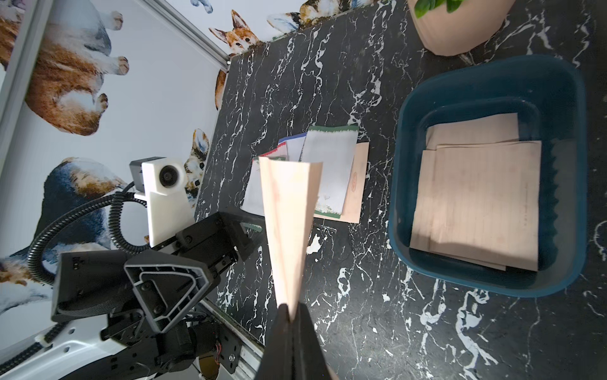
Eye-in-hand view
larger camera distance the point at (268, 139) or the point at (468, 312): The point at (268, 139).
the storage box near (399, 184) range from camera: 29.6 centimeters.
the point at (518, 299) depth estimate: 24.9 centimeters.
